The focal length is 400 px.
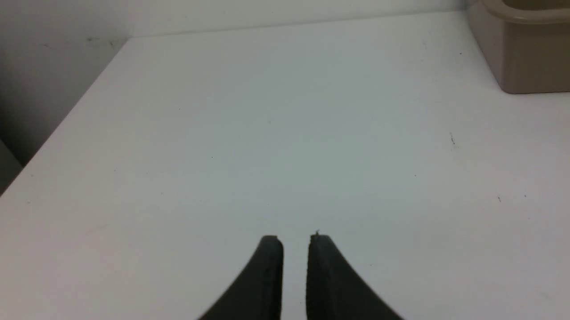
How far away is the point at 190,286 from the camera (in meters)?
0.26

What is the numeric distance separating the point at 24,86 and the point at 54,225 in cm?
44.5

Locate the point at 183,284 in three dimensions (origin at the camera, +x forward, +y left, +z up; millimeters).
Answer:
(264, 68, -78)

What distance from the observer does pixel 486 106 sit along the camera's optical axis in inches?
14.89

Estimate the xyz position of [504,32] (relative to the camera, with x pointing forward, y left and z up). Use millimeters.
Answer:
(341, -183, 112)

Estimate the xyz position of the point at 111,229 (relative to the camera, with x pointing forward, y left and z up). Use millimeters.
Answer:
(306, 134, -49)

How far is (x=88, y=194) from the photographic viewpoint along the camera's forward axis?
337 millimetres

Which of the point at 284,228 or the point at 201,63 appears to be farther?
the point at 201,63

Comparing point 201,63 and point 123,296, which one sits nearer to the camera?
point 123,296

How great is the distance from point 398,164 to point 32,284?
28.3 cm

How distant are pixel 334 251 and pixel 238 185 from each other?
23.2 cm

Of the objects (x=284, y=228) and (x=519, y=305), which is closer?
(x=519, y=305)

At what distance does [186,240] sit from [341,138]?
16.2 cm

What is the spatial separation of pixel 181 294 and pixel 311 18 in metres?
0.42

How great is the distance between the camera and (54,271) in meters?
0.28

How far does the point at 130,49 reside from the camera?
1.809ft

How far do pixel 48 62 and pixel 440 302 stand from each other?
2.087 ft

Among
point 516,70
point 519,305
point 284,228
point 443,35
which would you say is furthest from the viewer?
point 443,35

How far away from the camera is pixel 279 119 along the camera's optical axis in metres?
0.40

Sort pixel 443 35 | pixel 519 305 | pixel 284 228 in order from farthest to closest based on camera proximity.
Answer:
pixel 443 35, pixel 284 228, pixel 519 305

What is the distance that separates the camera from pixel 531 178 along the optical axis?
1.001ft

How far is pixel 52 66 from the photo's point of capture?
0.62 m

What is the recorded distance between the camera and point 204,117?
0.41m
